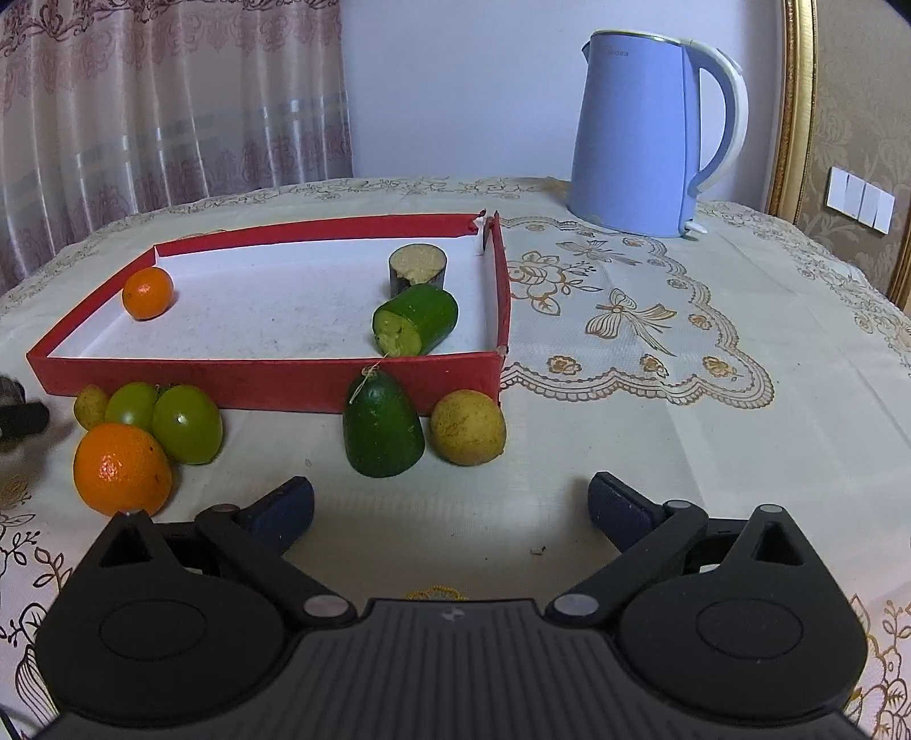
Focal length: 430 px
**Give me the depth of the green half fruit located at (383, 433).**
Approximately 15.0cm.

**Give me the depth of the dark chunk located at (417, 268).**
Approximately 24.1cm.

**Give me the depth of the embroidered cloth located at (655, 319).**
Approximately 25.5cm.

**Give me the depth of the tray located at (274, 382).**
Approximately 17.3cm.

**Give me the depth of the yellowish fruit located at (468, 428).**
Approximately 15.3cm.

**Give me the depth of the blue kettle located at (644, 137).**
Approximately 34.9cm.

